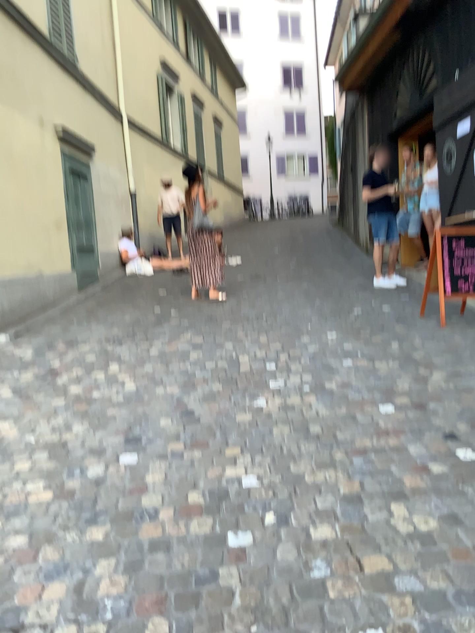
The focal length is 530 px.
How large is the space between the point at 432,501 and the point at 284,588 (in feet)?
2.69

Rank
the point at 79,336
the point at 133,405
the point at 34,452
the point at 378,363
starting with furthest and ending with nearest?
the point at 79,336
the point at 378,363
the point at 133,405
the point at 34,452

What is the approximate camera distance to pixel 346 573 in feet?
6.00

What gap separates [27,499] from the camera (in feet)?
7.82

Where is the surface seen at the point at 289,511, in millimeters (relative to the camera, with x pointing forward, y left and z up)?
(2207, -222, -849)

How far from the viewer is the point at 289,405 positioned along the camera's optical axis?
3246 millimetres

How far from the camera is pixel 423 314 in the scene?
482 cm

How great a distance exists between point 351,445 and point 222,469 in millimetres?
690

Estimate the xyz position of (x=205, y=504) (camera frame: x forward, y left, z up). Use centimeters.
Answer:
(228, 14, -85)

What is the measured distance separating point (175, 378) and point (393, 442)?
63.9 inches

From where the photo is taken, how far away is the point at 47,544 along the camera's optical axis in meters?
2.06

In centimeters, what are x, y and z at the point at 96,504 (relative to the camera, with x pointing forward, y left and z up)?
(232, 62, -86)

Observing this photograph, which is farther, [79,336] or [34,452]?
[79,336]

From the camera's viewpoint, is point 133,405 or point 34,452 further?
point 133,405

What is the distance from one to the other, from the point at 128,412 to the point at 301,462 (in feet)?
3.92

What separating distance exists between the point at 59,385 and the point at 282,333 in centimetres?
185

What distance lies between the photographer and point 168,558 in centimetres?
196

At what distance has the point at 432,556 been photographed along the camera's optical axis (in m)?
1.90

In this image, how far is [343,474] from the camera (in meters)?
2.46

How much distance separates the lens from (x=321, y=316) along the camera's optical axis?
16.2 feet

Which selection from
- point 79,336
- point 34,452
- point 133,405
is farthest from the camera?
point 79,336

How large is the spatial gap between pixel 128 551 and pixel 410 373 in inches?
92.1
